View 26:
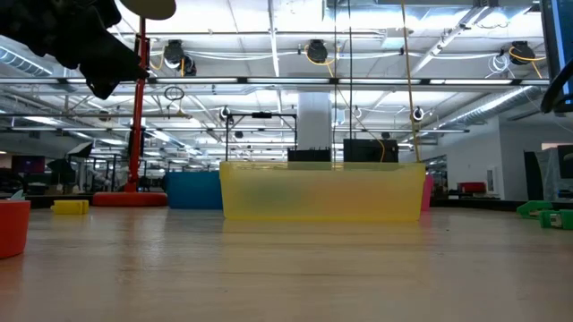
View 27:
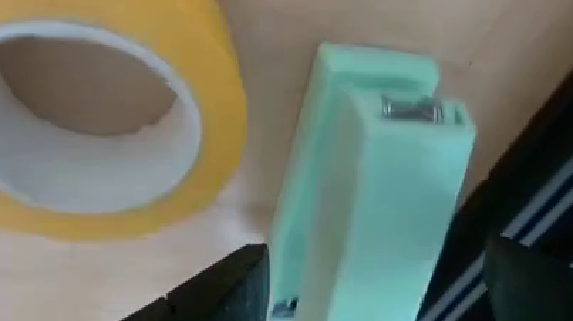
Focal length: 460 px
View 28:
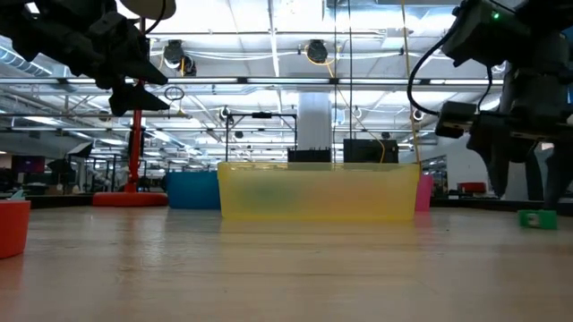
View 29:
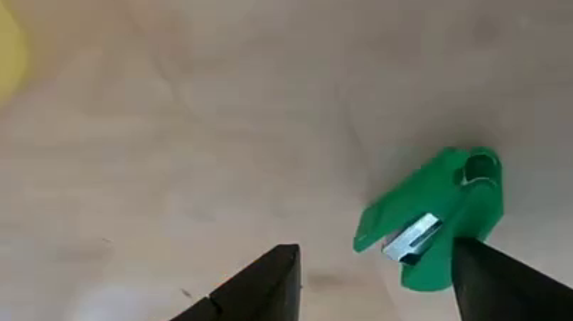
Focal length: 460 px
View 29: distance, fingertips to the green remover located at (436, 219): 1.6 cm.
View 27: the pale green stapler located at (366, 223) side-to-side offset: 0.3 cm left.
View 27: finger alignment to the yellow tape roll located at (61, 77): 7.2 cm left, 4.0 cm up.
